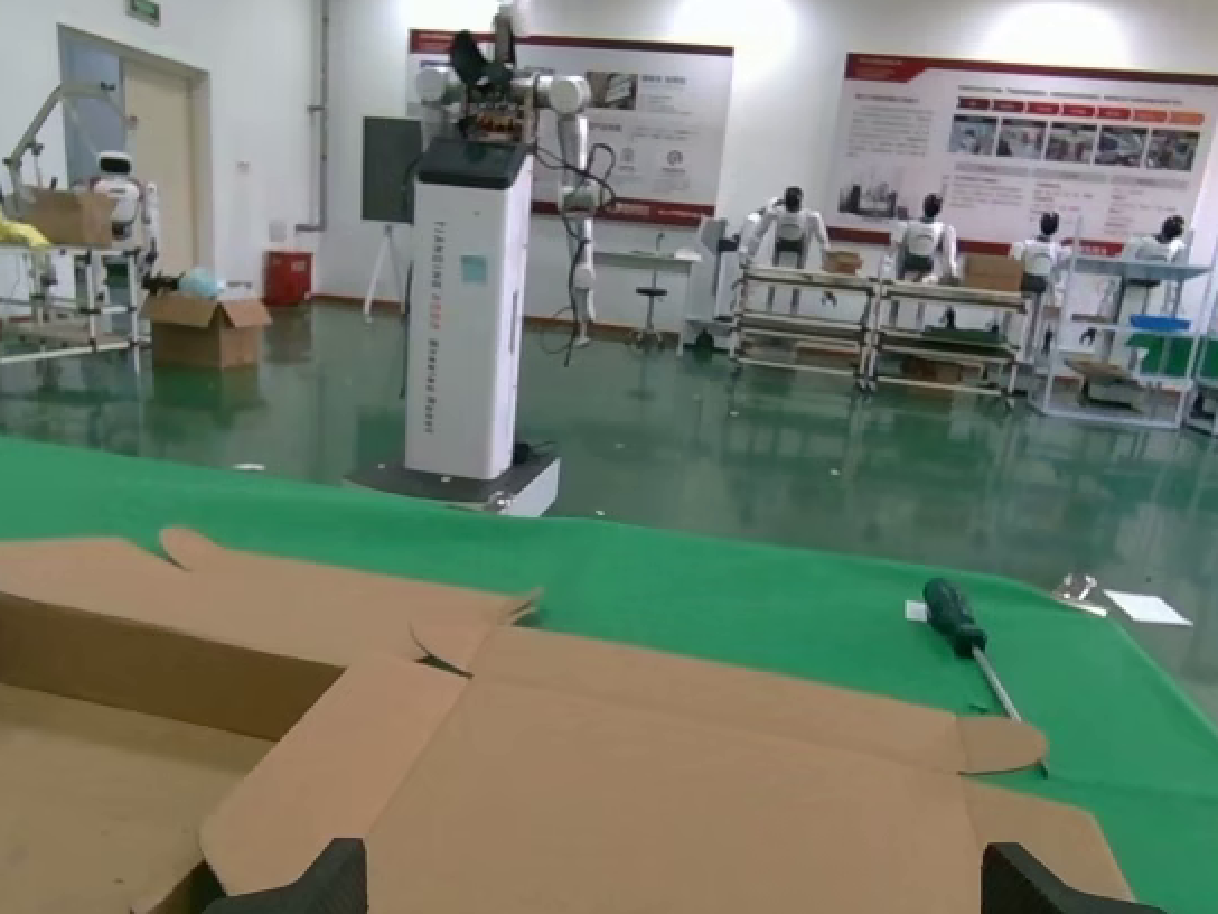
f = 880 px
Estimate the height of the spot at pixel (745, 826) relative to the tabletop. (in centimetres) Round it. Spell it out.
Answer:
five centimetres
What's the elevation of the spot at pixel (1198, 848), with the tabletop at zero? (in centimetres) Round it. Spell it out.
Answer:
zero centimetres
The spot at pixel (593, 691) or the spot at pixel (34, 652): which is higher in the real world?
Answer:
the spot at pixel (593, 691)
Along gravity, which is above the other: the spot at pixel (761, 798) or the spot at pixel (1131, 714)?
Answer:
the spot at pixel (761, 798)
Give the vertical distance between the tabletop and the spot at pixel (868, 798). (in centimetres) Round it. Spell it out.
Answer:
five centimetres
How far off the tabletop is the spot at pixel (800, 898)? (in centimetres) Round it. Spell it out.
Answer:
five centimetres
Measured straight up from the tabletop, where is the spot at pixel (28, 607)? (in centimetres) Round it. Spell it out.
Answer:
five centimetres
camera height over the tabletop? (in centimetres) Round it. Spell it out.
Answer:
twenty-eight centimetres
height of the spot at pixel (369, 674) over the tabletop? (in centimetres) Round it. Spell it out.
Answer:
seven centimetres
